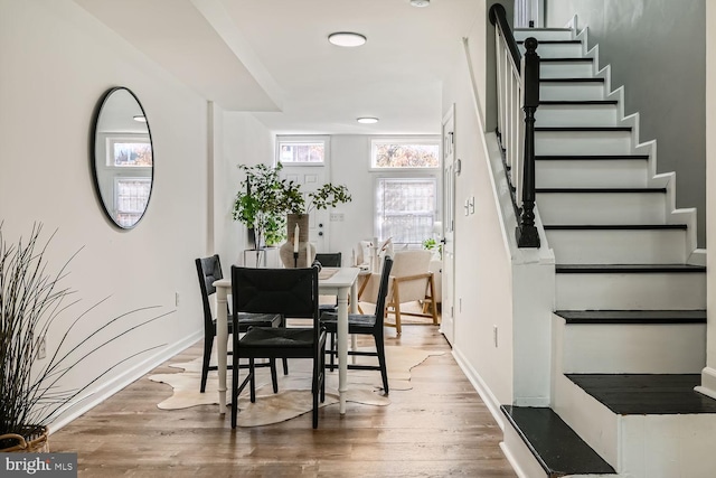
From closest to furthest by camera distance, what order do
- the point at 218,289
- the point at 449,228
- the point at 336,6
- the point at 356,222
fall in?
the point at 218,289
the point at 336,6
the point at 449,228
the point at 356,222

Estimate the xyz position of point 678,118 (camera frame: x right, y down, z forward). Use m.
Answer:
(1.84, -0.69, 3.20)

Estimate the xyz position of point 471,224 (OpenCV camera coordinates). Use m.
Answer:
(0.77, -0.10, 3.76)

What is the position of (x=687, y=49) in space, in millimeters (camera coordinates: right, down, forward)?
(1844, -1058, 3123)

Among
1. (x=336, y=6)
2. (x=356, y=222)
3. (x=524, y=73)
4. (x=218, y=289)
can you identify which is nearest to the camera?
(x=524, y=73)

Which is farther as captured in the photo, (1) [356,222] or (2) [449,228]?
(1) [356,222]

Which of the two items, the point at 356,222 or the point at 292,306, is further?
the point at 356,222

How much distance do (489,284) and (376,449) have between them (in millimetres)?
1091

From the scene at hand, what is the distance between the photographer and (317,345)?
9.05ft

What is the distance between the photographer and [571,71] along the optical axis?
419 cm

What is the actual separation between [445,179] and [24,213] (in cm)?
366

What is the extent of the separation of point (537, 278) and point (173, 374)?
8.62 ft

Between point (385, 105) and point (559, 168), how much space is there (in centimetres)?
364

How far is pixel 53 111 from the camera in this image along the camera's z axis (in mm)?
2852

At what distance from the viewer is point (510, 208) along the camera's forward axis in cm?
278

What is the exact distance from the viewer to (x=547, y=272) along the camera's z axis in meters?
2.40

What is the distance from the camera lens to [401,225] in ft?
29.6

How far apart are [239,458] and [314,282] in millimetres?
855

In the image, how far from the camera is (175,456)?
2.48 meters

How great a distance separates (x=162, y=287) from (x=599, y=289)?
3.14 meters

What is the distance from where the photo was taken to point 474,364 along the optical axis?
11.8 ft

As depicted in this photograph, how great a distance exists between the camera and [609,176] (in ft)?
10.9

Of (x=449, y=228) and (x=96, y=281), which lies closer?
(x=96, y=281)
